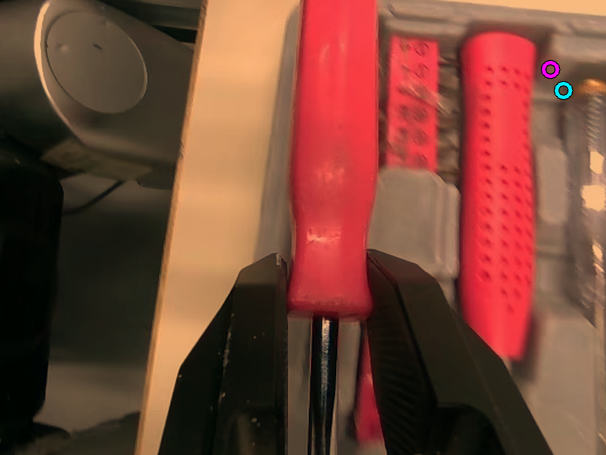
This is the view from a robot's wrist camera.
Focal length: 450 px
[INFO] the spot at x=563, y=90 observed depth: 153 mm
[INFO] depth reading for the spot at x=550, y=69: 148 mm
